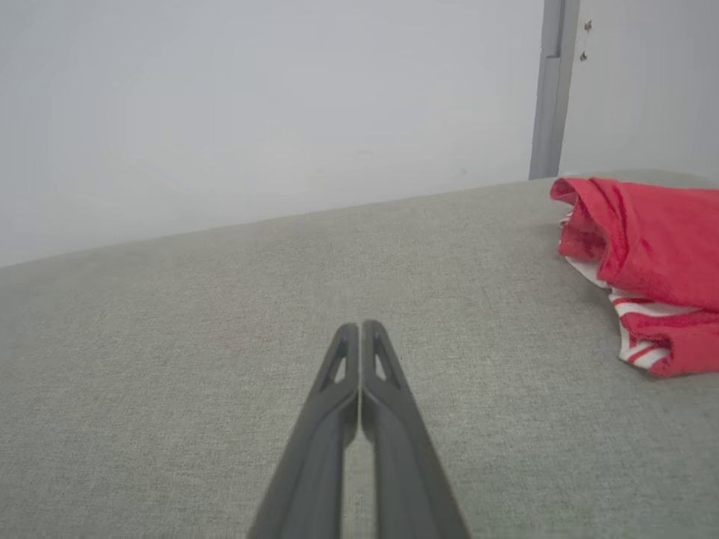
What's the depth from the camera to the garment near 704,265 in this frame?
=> 21.4 centimeters
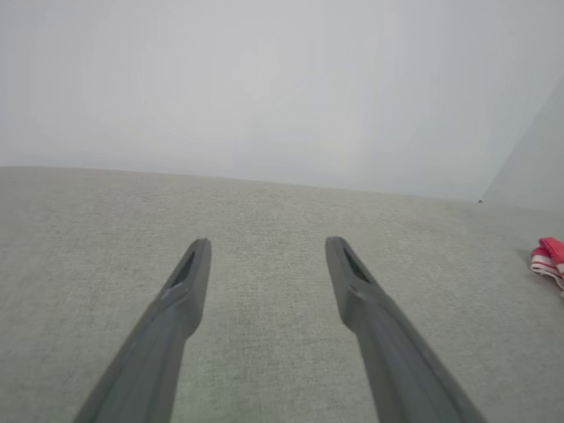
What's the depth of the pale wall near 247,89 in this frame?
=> 46.2 centimeters
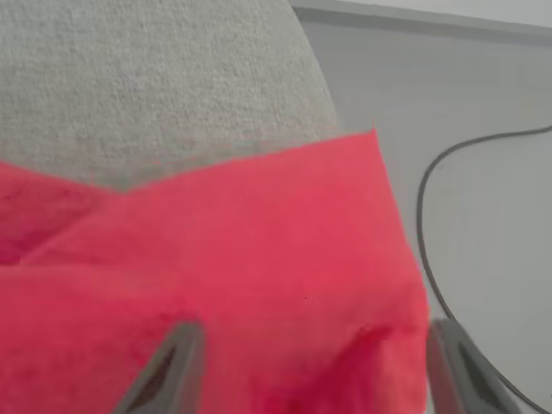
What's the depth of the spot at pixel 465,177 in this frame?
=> 73.3 centimeters
